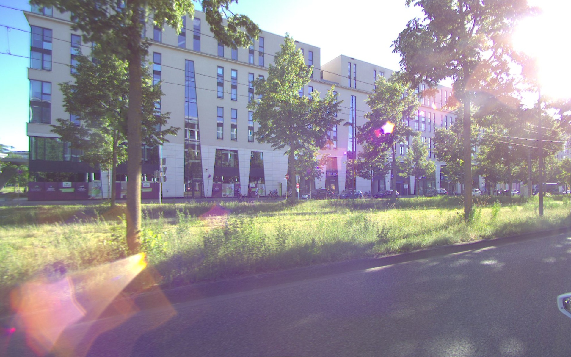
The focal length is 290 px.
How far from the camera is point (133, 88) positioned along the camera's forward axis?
4.49 metres

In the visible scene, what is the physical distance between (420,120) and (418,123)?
5.59 feet

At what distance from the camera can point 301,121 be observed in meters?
19.7

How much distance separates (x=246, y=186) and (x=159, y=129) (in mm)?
29376

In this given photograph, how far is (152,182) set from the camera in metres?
38.0

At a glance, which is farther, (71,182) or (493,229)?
(71,182)

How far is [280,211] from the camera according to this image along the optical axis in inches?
565

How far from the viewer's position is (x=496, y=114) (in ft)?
34.5

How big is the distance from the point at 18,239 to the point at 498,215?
14.6 m

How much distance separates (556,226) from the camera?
10.1 m

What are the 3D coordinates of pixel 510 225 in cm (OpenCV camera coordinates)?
(683, 134, 898)

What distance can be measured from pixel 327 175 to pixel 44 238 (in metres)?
47.7

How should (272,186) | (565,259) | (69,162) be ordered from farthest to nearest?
(272,186), (69,162), (565,259)

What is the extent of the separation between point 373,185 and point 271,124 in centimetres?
4430

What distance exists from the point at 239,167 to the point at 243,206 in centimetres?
2857

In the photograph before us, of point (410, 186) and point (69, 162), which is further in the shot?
point (410, 186)

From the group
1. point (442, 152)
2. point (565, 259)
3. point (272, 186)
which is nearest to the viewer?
point (565, 259)

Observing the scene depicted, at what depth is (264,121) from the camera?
2045cm

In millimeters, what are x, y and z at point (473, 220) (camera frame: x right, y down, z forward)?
(5723, 1192, 8999)

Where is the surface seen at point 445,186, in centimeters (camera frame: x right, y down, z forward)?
(4120, 144, 7634)

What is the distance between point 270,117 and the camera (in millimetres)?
21382

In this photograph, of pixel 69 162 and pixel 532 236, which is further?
pixel 69 162

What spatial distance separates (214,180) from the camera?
41.5m
